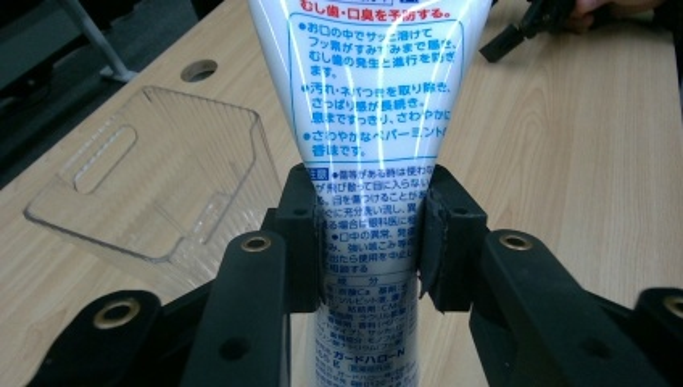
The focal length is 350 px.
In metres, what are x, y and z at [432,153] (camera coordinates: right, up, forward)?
(0.023, 0.010, 0.090)

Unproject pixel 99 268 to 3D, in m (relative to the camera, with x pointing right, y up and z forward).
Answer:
(-0.205, -0.063, 0.293)

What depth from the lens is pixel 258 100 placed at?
1.313 ft

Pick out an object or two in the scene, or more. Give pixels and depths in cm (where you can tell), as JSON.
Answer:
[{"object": "white tube", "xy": [371, 104], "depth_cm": 8.4}, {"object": "clear plastic box", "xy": [152, 176]}]

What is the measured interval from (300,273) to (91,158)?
0.20 meters

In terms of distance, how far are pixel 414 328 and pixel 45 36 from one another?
6.048 feet

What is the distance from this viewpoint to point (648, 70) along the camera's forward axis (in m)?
0.35

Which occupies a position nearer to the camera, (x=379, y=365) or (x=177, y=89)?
(x=379, y=365)

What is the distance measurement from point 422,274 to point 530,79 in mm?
352

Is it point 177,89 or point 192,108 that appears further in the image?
point 177,89

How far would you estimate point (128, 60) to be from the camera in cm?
173.9

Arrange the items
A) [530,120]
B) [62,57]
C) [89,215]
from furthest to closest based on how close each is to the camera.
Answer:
[62,57] > [530,120] > [89,215]

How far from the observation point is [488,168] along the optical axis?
306 mm

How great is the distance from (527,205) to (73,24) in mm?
1854

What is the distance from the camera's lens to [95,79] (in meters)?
1.66

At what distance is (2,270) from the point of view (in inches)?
11.98

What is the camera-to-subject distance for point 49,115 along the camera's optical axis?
5.049 feet

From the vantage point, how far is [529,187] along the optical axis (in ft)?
0.95
